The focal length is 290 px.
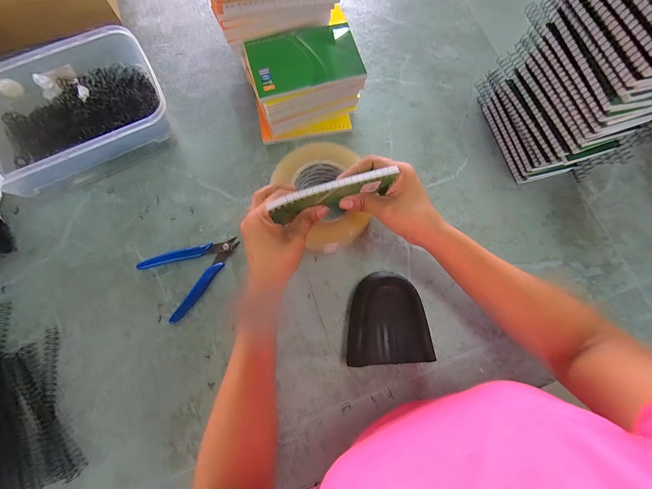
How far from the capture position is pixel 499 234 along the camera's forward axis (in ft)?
1.297

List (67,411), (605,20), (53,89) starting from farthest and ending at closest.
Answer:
1. (53,89)
2. (67,411)
3. (605,20)

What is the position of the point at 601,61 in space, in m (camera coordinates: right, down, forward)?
(0.270, -0.179, 0.282)

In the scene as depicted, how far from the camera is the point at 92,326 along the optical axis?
0.350 meters

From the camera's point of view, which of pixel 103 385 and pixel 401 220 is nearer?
pixel 401 220

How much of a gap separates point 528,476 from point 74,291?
476 millimetres

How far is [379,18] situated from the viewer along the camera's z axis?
495 millimetres

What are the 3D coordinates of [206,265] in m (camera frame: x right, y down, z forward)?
(-0.153, 0.027, 0.371)

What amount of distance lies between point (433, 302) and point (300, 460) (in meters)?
0.241

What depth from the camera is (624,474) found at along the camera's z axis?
158 millimetres

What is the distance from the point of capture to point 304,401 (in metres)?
0.339

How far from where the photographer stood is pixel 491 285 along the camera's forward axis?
11.85 inches

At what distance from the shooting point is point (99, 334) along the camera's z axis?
347mm

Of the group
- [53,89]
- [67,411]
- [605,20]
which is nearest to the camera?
[605,20]

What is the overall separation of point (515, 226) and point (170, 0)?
2.190ft

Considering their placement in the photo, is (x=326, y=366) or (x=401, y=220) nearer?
(x=401, y=220)

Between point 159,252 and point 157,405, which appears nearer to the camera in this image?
point 157,405

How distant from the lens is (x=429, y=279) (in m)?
0.375

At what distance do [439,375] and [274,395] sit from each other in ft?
0.651

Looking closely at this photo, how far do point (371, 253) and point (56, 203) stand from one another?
0.429m

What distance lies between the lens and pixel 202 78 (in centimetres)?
45.5

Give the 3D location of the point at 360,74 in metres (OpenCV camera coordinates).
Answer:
(0.041, -0.201, 0.341)

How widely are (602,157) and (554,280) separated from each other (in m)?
0.180
